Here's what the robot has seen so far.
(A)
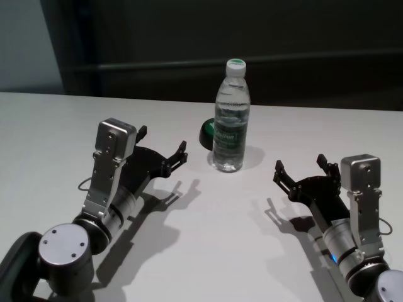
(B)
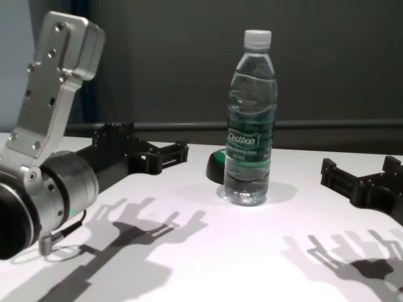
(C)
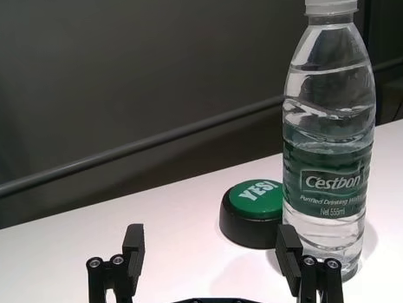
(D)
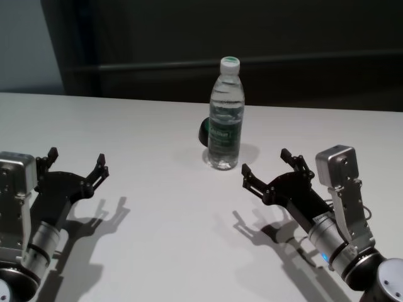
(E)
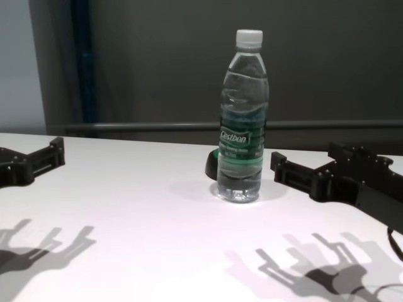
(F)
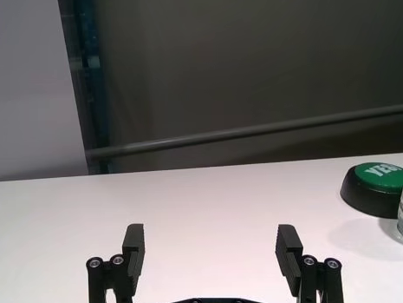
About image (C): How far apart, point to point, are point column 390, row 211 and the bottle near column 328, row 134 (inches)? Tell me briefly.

~7.5 inches

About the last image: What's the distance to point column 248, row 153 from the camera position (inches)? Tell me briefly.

Looks like 39.4 inches.

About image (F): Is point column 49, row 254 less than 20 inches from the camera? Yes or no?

yes

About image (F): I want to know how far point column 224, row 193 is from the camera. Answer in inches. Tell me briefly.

Somewhere near 17.3 inches.

